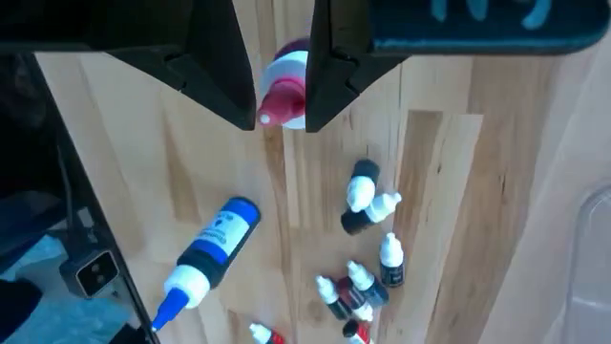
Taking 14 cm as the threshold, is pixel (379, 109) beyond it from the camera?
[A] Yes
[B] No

A

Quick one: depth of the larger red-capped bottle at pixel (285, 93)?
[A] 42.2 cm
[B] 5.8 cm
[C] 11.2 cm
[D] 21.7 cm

C

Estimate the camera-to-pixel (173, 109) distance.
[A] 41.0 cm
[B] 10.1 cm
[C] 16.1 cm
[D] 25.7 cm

D

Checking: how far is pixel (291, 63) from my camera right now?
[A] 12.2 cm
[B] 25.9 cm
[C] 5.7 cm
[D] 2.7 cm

A

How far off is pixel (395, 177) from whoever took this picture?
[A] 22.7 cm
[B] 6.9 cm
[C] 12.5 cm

A

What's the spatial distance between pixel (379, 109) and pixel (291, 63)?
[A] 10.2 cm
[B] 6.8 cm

A

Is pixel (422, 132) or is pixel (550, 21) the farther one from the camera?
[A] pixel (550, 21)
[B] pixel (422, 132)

B

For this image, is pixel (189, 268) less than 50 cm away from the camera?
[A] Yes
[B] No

A

